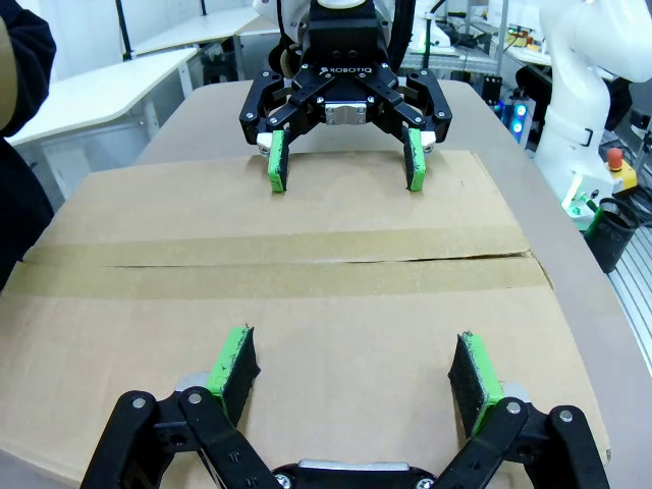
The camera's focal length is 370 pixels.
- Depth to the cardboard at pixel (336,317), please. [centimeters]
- 17.0 cm.
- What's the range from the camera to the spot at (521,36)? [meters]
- 1.349 m.
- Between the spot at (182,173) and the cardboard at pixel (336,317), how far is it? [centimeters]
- 18.5 cm.
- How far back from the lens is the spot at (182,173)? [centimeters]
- 27.7 cm.
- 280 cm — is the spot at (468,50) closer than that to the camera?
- Yes.
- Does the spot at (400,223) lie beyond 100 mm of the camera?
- Yes.
